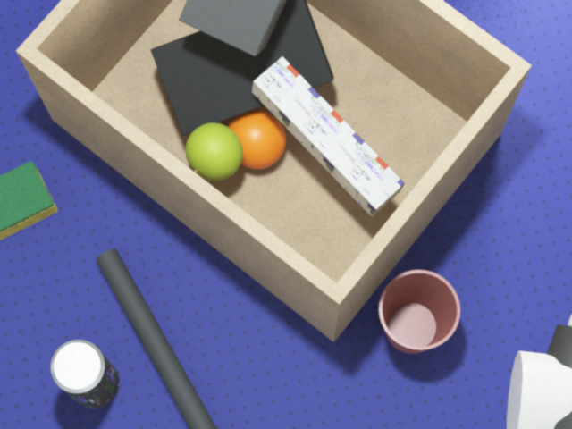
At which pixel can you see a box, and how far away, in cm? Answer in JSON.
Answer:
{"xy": [231, 73], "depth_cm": 155.5}

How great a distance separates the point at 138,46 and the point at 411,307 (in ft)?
1.394

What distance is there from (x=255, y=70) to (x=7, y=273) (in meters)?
0.350

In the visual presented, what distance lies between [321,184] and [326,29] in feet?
0.598

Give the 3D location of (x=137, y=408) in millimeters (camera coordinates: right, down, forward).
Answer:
(-158, 207, 1566)

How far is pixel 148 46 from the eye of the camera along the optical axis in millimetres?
1663

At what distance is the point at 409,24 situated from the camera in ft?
4.964

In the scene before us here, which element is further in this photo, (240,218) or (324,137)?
(324,137)

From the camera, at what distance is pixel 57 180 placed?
1629 mm

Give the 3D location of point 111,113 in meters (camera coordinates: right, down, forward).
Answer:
(-0.168, -0.097, 1.416)

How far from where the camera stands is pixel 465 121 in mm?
1638

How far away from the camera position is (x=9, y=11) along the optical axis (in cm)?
167.8

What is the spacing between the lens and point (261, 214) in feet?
5.296

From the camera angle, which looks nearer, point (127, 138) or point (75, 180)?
point (127, 138)

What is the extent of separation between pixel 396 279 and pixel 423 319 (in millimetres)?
109

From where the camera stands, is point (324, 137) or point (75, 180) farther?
point (75, 180)

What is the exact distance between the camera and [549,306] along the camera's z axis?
5.215 feet

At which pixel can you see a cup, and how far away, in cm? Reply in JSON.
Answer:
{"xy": [418, 311], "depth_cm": 158.5}

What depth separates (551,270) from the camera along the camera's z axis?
1.599 metres
